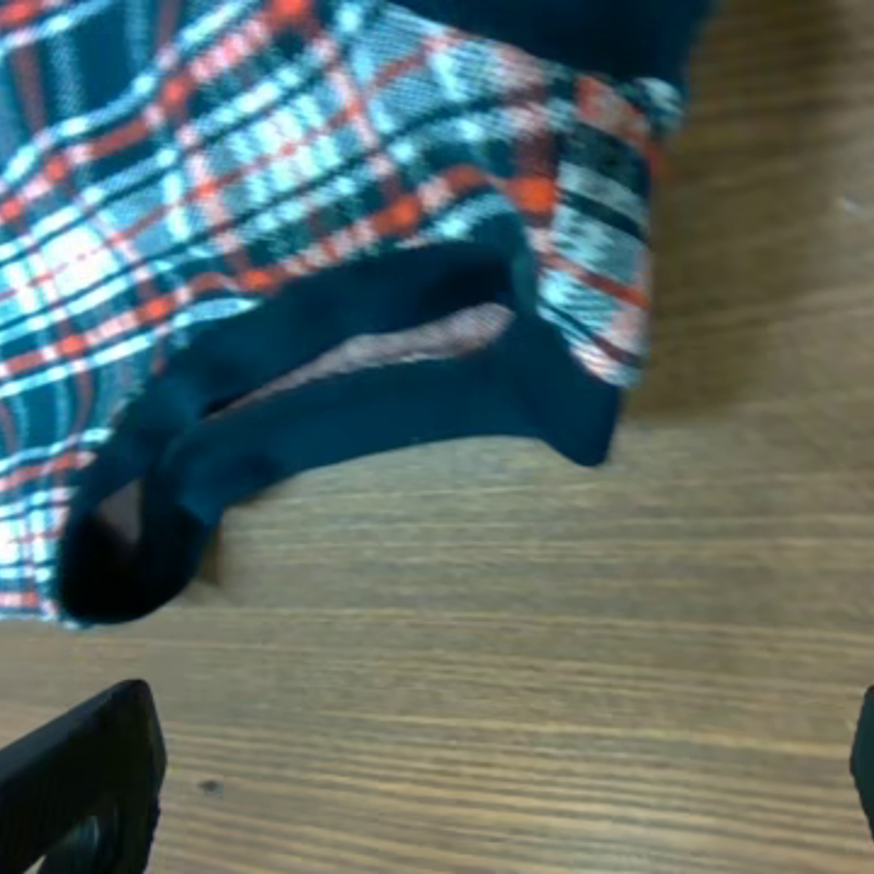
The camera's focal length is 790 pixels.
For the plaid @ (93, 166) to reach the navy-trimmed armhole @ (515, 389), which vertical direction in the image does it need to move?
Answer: down
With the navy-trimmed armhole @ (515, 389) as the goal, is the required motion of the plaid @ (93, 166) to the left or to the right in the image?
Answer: right
